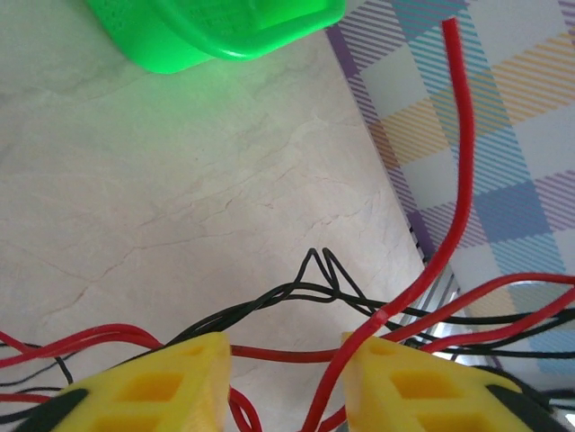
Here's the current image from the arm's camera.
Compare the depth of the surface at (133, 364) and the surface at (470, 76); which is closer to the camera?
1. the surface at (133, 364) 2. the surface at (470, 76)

1.

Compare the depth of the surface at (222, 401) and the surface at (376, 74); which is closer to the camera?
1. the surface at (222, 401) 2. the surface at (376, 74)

1.

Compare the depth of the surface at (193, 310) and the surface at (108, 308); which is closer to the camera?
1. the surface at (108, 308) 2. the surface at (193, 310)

1.

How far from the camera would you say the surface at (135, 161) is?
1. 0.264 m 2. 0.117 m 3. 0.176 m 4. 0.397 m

1.

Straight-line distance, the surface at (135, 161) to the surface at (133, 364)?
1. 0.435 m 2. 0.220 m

2.

